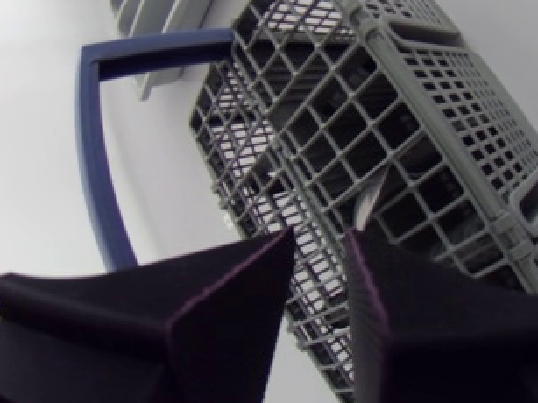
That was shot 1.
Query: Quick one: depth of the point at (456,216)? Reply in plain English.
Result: The distance between the camera and the point at (456,216) comes out to 5.4 inches.
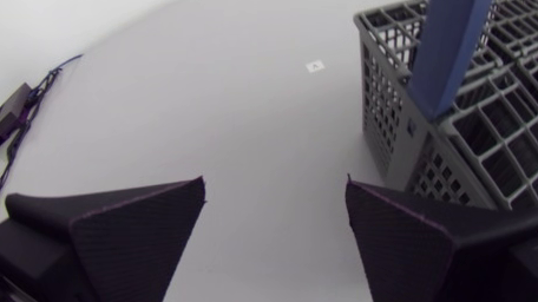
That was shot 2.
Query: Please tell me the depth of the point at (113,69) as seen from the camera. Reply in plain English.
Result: The estimated depth of the point at (113,69) from the camera is 16.8 inches.
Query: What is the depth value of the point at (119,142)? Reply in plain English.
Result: The range from the camera to the point at (119,142) is 12.3 inches.
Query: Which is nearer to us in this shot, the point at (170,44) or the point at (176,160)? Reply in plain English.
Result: Of the point at (170,44) and the point at (176,160), the lower depth value goes to the point at (176,160).
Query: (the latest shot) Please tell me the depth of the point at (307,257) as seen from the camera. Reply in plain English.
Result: Seen from the camera, the point at (307,257) lies at a depth of 7.5 inches.
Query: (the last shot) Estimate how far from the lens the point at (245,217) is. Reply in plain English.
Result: The point at (245,217) appears at a camera distance of 8.7 inches.
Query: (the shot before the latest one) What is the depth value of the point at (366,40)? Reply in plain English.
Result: The camera sees the point at (366,40) at a depth of 5.5 inches.
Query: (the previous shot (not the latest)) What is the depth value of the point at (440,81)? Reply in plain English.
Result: The distance between the camera and the point at (440,81) comes out to 6.2 inches.
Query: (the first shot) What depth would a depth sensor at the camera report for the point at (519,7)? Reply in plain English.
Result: From the lens, the point at (519,7) is about 7.1 inches away.
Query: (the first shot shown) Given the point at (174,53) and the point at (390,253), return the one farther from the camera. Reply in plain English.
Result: Depth comparison of the point at (174,53) and the point at (390,253): the farther is the point at (174,53).
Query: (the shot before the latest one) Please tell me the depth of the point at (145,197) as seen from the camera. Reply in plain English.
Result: The point at (145,197) is at a depth of 28.4 inches.
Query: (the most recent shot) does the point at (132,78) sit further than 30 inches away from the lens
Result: Nope
